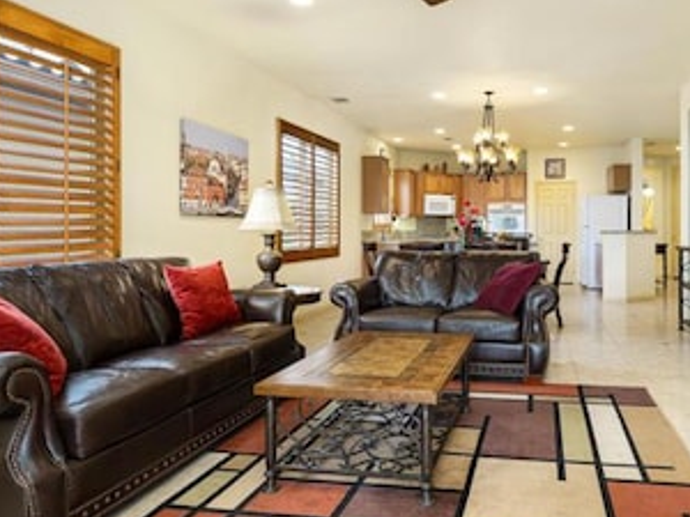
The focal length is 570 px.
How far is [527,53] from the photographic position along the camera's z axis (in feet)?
15.9

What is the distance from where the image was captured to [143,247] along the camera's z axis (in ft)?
14.7

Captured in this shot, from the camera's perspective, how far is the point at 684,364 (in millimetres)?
4257

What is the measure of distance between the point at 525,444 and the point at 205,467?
1.53 m

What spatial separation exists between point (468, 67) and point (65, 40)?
335 cm

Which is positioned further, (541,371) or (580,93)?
(580,93)

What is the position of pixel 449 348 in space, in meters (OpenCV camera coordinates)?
(0.59, 0.47, 3.00)

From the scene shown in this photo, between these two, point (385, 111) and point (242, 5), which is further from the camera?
point (385, 111)

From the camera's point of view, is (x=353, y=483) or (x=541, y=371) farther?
(x=541, y=371)

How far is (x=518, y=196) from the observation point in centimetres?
1072

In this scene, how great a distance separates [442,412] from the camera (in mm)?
3358

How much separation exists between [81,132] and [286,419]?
2233mm

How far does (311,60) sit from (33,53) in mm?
2468

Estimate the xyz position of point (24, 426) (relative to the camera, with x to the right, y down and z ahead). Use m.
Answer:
(-0.98, 0.52, 2.09)

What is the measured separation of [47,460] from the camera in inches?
84.0

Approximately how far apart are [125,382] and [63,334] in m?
0.68

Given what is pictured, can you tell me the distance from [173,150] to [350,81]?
2.27m

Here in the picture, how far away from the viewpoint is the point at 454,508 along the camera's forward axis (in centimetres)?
225

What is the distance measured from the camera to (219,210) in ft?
17.4

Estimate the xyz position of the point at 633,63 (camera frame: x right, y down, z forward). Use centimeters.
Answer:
(280, -189, 494)

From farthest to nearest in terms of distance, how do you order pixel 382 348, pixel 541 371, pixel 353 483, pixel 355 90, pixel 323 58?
1. pixel 355 90
2. pixel 323 58
3. pixel 541 371
4. pixel 382 348
5. pixel 353 483

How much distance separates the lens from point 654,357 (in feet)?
14.8

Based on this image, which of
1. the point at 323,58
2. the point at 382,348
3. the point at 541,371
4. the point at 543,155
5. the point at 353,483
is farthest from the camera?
the point at 543,155
